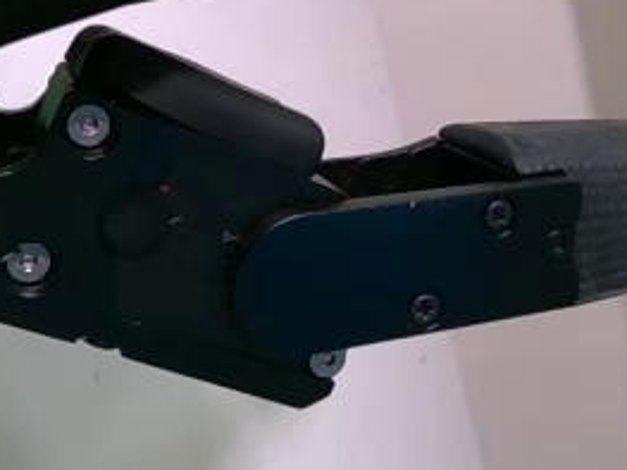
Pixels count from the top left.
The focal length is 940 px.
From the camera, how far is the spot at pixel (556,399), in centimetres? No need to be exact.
Approximately 63 centimetres.
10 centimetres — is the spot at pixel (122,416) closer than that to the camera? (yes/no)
No.
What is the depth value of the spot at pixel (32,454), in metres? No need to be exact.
The camera is 0.24 metres from the spot at pixel (32,454).
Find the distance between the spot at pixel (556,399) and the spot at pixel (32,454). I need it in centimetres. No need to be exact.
Approximately 45 centimetres.
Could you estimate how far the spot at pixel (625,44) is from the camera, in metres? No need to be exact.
Maybe 0.54 metres.
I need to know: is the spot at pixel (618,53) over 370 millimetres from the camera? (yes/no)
Yes.
